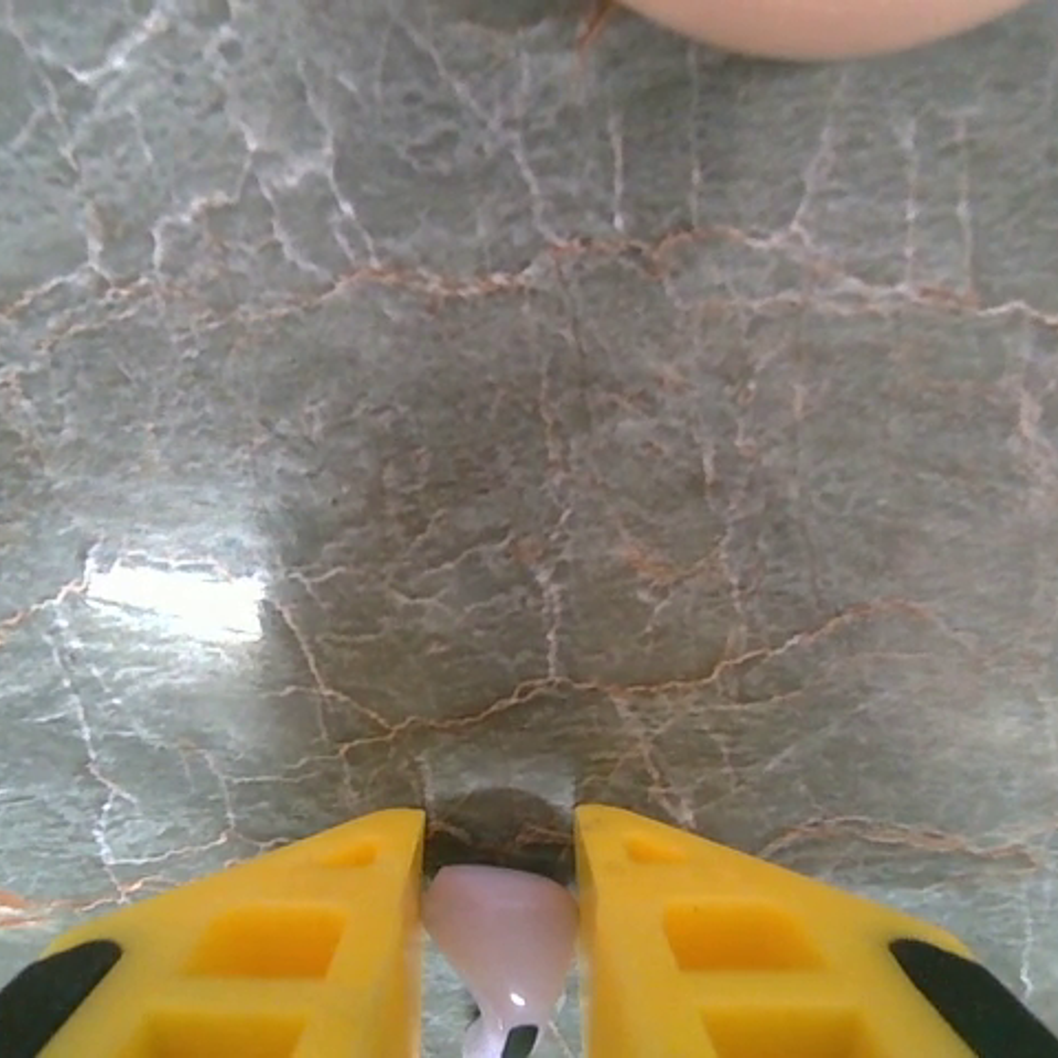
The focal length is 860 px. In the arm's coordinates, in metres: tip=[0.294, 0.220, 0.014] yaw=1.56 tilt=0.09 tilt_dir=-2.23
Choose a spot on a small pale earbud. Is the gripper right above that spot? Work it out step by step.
Small pale earbud: at (499, 931)
Where the gripper would land: (503, 845)
Offset right in the picture ≈ 0.000 m
Offset up in the picture ≈ -0.004 m
Picture right, in the arm's axes = (cos(yaw), sin(yaw)) = (cos(1.56), sin(1.56)) = (0.011, 1.000)
Picture up, in the arm's axes = (-sin(yaw), cos(yaw)) = (-1.000, 0.011)
Move = offset right · picture right + offset up · picture up = 0.000 · (0.011, 1.000) + (-0.004) · (-1.000, 0.011) = (0.004, 0.000) m
Goal = tip + move = (0.294, 0.220) + (0.004, 0.000) = (0.298, 0.220) m
Length of the move = √(0.004² + 0.000²) = 0.004 m
Lined up (within 0.02 m)? 0.004 < 0.02, so yes
